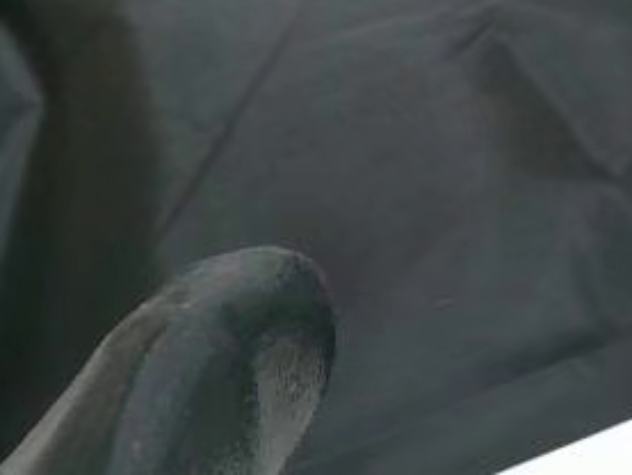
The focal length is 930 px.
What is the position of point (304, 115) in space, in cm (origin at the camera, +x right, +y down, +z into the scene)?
(-0.3, -4.0, 30.9)

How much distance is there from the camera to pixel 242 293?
0.283ft

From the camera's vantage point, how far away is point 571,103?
268 millimetres

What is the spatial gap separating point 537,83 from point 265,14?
0.472ft

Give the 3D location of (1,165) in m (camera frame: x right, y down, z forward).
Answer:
(-0.105, -0.024, 0.336)

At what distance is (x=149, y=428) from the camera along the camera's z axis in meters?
0.067

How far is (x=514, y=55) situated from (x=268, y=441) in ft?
0.782

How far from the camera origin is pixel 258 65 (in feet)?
1.149

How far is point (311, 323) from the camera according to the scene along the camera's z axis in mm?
99

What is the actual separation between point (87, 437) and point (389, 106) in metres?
0.241

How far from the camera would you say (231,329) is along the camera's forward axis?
0.080 m

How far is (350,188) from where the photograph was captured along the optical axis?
0.872 ft

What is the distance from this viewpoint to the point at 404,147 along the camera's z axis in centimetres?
27.6

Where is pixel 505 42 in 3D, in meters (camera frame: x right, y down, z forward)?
(0.064, -0.066, 0.310)

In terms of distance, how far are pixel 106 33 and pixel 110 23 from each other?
10 mm

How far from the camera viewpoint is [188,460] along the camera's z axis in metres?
0.068
